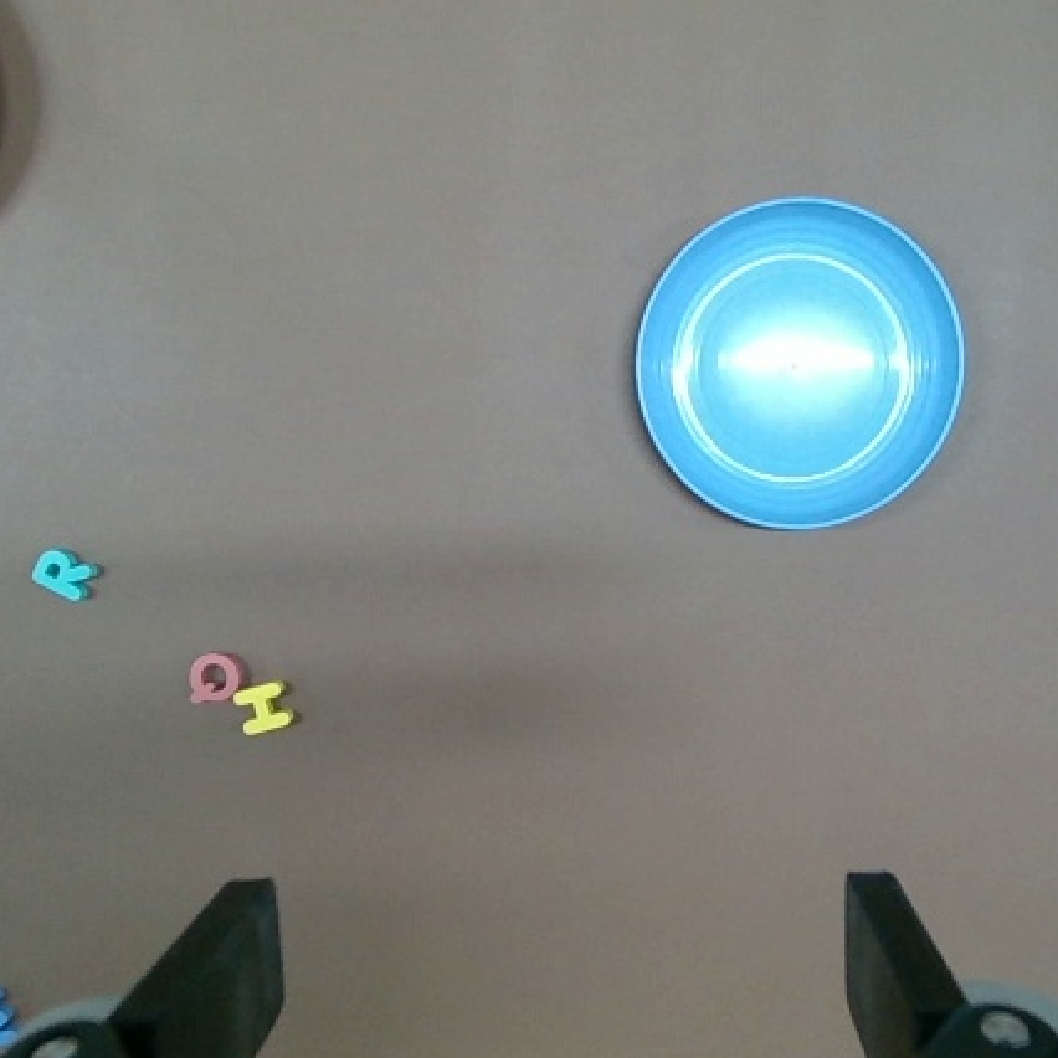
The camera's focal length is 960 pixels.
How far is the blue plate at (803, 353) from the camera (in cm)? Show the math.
Physical span ≈ 19.6 cm
Opposite edges: (799, 199), (799, 527)
Apparent span = 527 - 199 = 328 px
Depth = focal length × physical span / apparent span = 960 × 19.6 / 328 = 57.4 cm
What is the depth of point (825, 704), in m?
0.624
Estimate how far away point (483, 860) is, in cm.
64.0
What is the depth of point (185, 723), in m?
0.633
